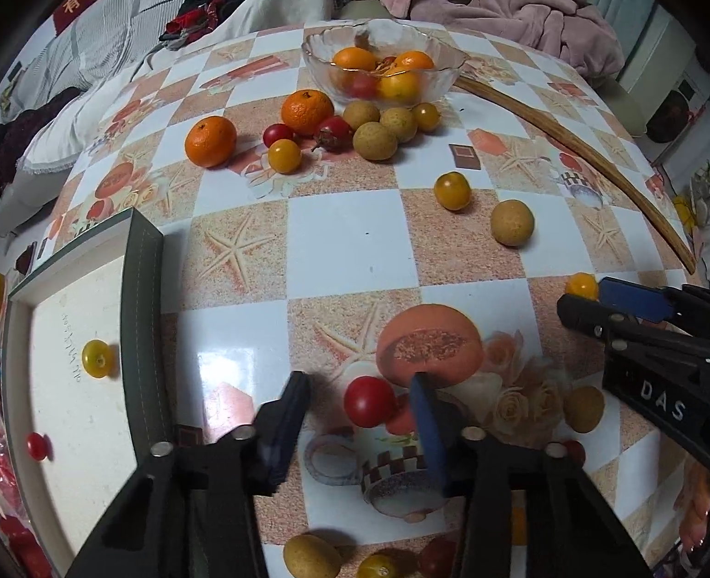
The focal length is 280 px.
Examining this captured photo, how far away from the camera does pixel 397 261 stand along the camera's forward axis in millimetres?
145

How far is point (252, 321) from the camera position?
0.443ft

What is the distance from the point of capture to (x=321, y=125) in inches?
6.30

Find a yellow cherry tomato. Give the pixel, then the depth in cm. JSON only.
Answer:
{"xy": [581, 286], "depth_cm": 12.3}

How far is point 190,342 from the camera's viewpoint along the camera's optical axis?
131mm

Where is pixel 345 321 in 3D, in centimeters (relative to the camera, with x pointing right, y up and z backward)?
(-0.4, -1.6, -13.4)

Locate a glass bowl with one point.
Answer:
[383, 46]

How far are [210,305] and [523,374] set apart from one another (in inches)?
6.68

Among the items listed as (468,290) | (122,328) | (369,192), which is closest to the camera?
(122,328)

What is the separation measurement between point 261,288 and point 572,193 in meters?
0.234

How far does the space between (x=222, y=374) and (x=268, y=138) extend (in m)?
0.147

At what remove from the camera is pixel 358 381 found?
0.112m

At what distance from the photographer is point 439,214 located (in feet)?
0.511

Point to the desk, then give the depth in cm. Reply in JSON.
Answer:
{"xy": [356, 248], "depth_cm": 14.8}

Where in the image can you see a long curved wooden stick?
(581,147)

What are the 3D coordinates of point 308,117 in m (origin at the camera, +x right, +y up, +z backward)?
(-0.030, 0.113, -0.161)

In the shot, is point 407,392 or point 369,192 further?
point 369,192

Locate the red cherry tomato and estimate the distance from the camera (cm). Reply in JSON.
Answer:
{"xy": [369, 400], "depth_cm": 10.5}

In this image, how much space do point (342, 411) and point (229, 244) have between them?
10.9 centimetres

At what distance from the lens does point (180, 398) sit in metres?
0.121

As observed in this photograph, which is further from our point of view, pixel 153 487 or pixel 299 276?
pixel 299 276

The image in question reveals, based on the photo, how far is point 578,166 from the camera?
0.591ft

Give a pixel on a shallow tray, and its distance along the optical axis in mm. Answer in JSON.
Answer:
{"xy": [142, 313], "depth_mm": 116}
